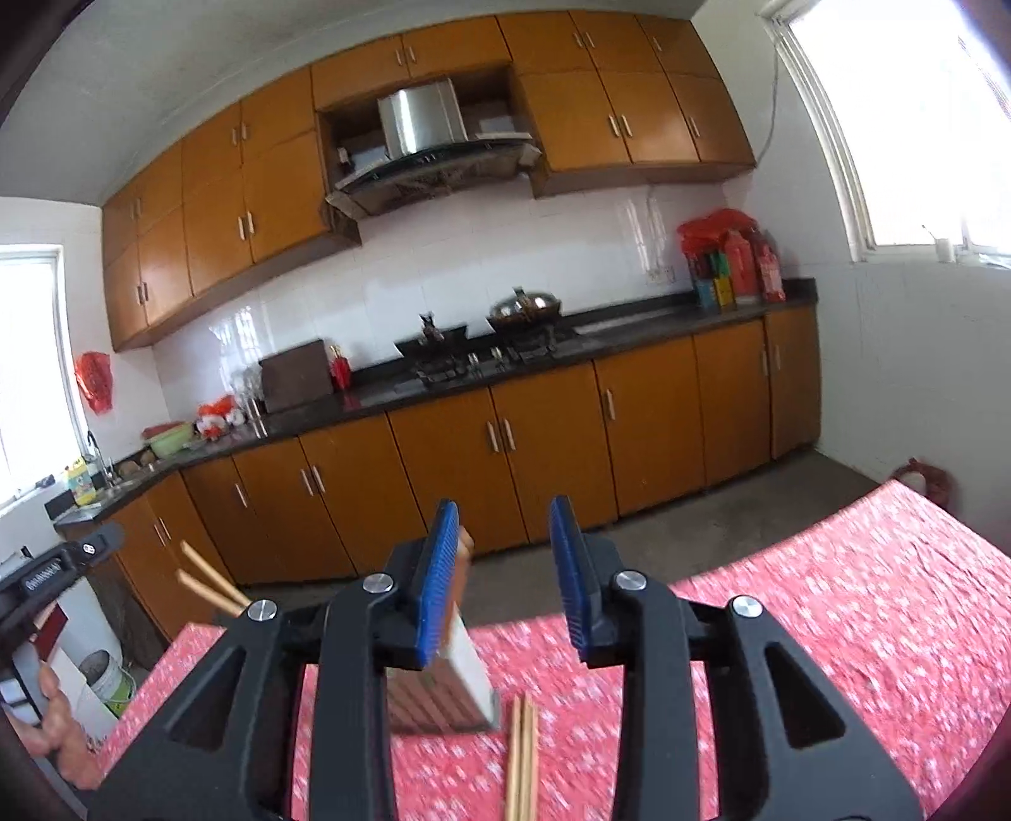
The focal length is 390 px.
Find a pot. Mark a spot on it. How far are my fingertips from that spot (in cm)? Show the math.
Where the fingertips would meet: at (507, 518), depth ≈ 12.9 cm
Pot: at (524, 309), depth ≈ 147.1 cm
Ahead = object depth - fingertip depth = 147.1 - 12.9 = 134.2 cm
Right of the fingertips ≈ 7.6 cm
Down from the fingertips ≈ -42.7 cm
Distance = sqrt(ahead^2 + right^2 + down^2) = sqrt(134.2^2 + 7.6^2 + (-42.7)^2) = 141.0 cm
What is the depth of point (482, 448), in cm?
139.7
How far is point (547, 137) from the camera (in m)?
1.312
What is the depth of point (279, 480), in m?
1.381
